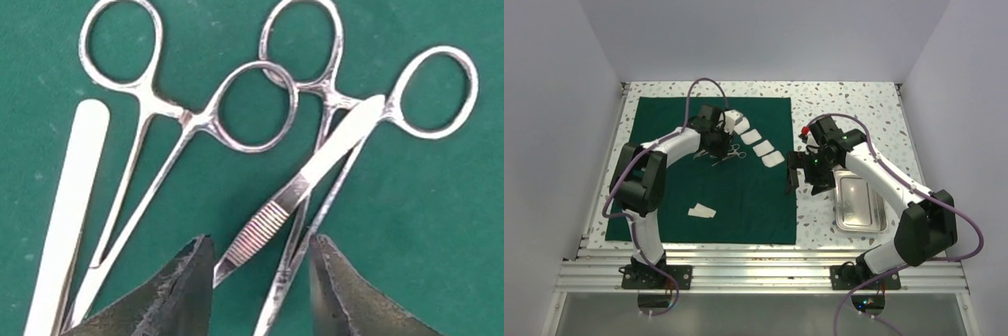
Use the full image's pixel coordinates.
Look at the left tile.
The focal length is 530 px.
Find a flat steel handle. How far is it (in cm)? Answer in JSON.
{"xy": [67, 218], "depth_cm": 16.4}
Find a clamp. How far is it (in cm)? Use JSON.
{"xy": [290, 262], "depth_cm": 16.9}
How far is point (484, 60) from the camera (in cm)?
15.6
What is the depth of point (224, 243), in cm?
16.8
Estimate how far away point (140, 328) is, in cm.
8.3
